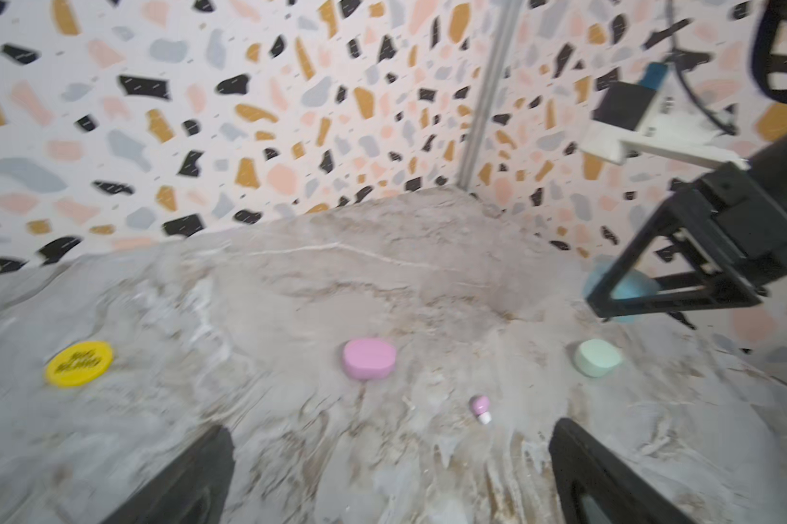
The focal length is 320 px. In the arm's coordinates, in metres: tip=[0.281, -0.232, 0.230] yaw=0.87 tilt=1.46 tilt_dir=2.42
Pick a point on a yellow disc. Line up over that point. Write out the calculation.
Yellow disc: at (83, 361)
Spot straight below the gripper: below the picture
Error right in the picture ≈ -0.279 m
Error up in the picture ≈ 0.173 m
Picture right, in the arm's axes = (cos(yaw), sin(yaw)) = (cos(0.87), sin(0.87)) = (0.645, 0.764)
Picture up, in the arm's axes = (-sin(yaw), cos(yaw)) = (-0.764, 0.645)
Move = error right · picture right + error up · picture up = -0.279 · (0.645, 0.764) + 0.173 · (-0.764, 0.645) = (-0.312, -0.102) m
New position = tip + move = (0.281, -0.232) + (-0.312, -0.102) = (-0.031, -0.334) m
Distance to move = √((-0.312)² + (-0.102)²) = 0.328 m
Already lined up (within 0.02 m)? 0.328 ≥ 0.02, so no
